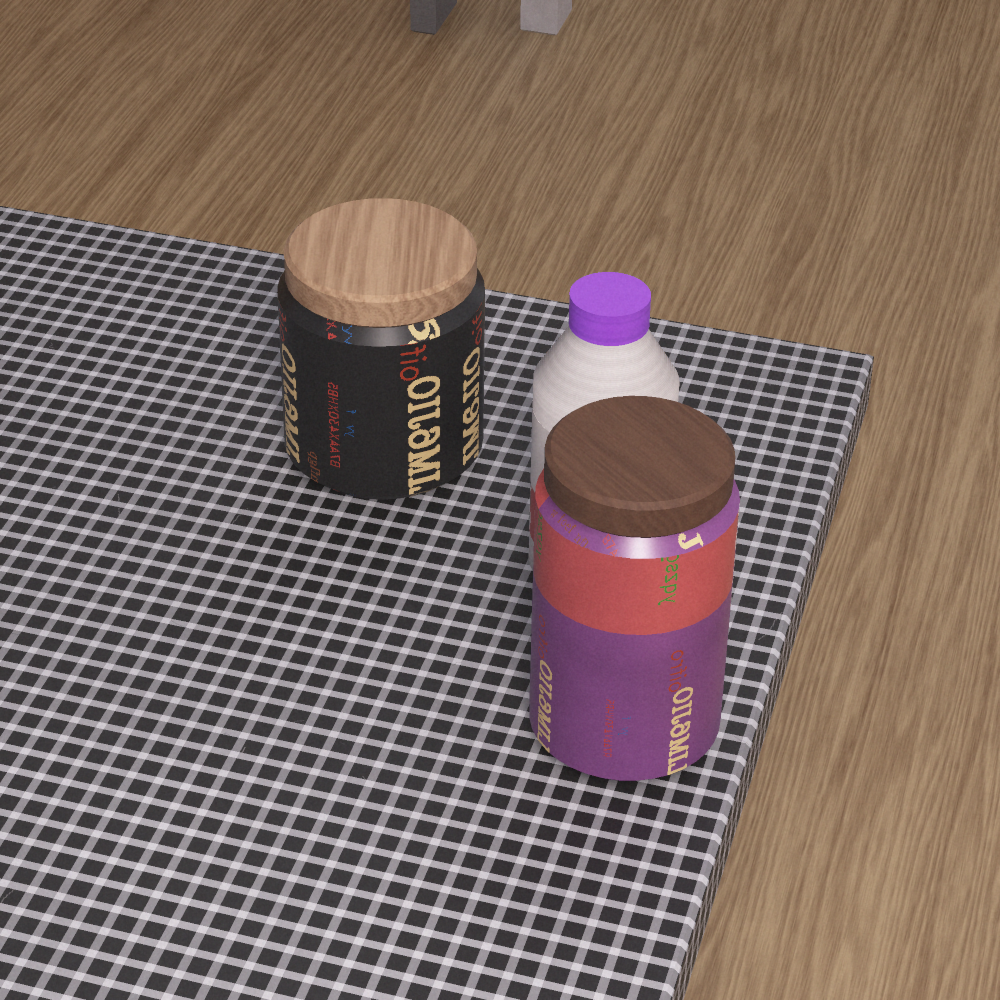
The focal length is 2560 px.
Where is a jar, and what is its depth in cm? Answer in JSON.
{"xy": [382, 348], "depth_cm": 99.1}
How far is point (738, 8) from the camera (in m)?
3.175
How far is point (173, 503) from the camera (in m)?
1.040
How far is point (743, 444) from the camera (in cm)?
107.7
